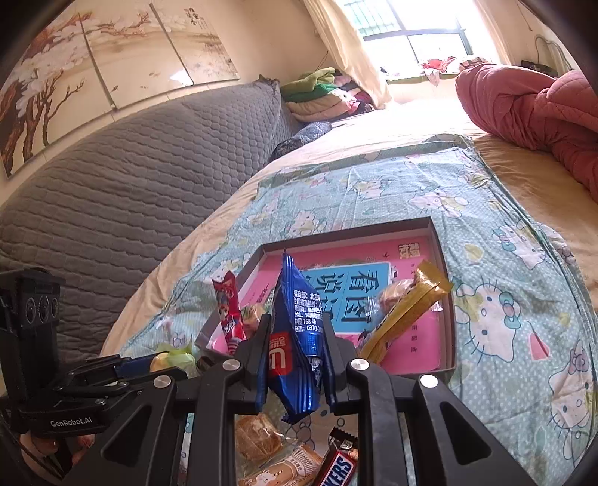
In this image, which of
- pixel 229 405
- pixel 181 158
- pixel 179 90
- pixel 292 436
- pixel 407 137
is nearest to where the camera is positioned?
pixel 229 405

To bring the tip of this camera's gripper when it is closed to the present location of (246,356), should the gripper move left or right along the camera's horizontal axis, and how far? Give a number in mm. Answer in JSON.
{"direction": "left", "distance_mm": 21}

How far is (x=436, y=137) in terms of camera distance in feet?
1.698

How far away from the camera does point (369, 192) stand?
475mm

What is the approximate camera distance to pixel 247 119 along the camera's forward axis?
45.19 inches

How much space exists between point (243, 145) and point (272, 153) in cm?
22.4

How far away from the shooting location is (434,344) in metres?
0.178

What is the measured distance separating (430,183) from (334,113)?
1.512 m

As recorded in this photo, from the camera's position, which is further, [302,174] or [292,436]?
[302,174]

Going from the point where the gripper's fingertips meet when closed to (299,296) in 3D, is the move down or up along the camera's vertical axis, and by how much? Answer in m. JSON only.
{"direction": "up", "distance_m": 0.022}

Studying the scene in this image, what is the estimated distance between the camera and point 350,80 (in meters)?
1.787

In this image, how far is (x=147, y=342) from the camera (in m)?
0.361

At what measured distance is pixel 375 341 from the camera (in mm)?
183

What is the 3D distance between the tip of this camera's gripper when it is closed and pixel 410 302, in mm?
103

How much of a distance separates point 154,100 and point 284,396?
1.424 m

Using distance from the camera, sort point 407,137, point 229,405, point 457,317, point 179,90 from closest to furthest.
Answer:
point 229,405 → point 457,317 → point 407,137 → point 179,90

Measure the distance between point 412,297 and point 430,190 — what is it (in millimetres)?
328

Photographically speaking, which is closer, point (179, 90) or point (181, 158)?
point (181, 158)

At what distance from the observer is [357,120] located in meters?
1.257

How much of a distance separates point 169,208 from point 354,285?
72.2 centimetres

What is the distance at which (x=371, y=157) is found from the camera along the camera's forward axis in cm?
60.7

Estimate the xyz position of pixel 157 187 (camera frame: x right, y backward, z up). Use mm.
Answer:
(-503, -691, 271)

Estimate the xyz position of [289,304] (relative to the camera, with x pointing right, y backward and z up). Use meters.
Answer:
(-0.003, -0.091, -0.017)

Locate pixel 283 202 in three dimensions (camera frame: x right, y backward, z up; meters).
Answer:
(-0.037, -0.621, 0.164)

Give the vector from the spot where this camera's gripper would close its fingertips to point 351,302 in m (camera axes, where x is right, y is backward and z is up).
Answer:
(0.066, -0.143, -0.013)

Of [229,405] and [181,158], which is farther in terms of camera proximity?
[181,158]

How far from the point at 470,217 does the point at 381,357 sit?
0.274m
